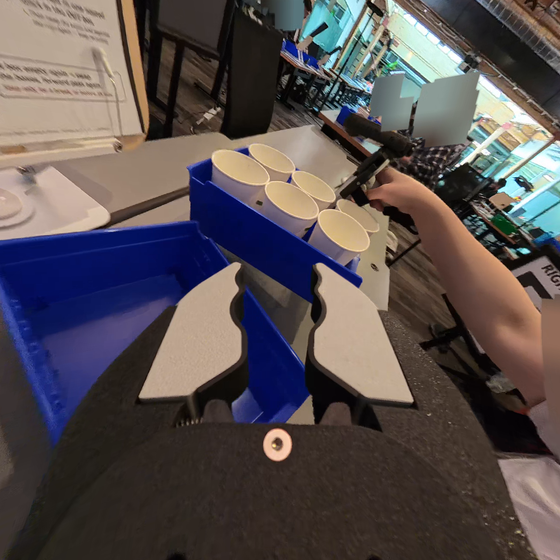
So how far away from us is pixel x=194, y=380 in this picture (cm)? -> 7 cm
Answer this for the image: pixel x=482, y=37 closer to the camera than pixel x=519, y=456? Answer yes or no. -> no
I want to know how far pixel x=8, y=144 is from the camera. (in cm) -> 22 cm
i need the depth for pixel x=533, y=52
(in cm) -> 384 cm
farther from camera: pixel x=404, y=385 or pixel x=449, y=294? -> pixel x=449, y=294
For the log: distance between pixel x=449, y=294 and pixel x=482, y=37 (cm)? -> 634 cm
